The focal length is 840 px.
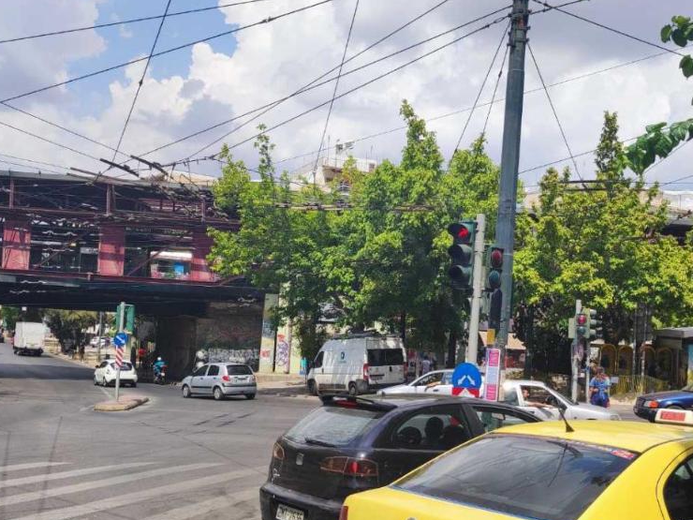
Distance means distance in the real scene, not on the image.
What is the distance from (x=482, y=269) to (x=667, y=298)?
24170 mm

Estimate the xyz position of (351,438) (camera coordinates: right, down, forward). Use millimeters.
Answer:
(43, 1481, 6902)

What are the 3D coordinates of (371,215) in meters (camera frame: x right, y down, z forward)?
(0.99, -1.70, 33.15)

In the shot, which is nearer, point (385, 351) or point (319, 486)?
point (319, 486)

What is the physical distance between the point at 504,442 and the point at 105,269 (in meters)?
42.2

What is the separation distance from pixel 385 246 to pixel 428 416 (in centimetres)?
2445

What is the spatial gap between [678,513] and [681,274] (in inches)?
1281

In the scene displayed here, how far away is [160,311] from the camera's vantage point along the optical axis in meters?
56.3

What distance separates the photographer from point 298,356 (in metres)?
46.0

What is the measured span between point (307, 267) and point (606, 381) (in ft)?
44.8

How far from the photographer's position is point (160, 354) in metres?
61.2

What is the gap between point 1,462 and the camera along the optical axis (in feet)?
42.3

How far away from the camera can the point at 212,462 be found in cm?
1338

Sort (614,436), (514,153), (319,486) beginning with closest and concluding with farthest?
1. (614,436)
2. (319,486)
3. (514,153)

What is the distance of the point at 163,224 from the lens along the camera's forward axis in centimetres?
4389

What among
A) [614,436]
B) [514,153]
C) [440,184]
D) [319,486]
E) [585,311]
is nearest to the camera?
[614,436]

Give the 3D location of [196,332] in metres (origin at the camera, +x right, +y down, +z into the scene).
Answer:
(-8.94, 4.33, 50.59)

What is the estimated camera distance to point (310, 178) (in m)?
70.8

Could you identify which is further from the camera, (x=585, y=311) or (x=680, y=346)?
(x=680, y=346)

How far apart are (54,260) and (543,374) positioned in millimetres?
29470

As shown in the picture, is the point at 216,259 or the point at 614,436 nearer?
the point at 614,436

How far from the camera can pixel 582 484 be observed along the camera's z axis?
3.98 metres

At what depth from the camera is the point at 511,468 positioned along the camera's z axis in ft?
14.3
